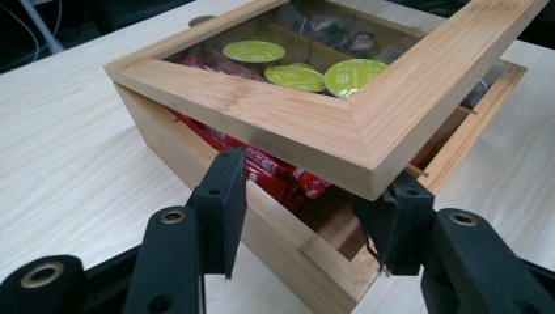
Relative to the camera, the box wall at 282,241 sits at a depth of 5.5in.
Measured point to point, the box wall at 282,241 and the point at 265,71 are 5.5in apart.
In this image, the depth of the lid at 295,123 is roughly 3.8in.
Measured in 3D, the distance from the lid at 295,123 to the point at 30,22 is 85.3in.
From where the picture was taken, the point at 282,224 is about 5.5in away.
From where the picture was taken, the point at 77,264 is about 2.2in away.
